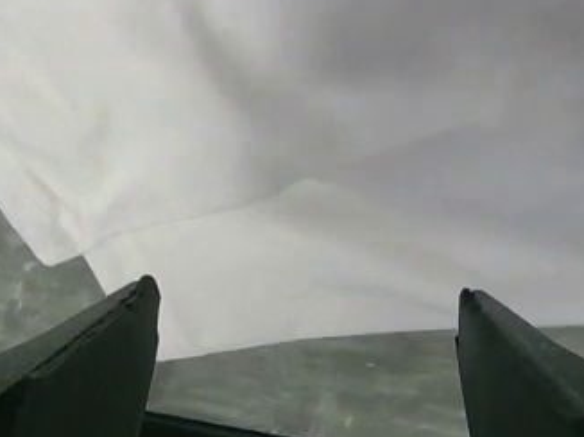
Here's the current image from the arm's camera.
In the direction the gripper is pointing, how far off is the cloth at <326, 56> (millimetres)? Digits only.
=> 59
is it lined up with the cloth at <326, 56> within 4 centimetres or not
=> Yes.
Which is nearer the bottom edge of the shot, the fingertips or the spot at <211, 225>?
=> The fingertips.
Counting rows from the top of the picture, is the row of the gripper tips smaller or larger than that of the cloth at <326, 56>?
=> Larger.
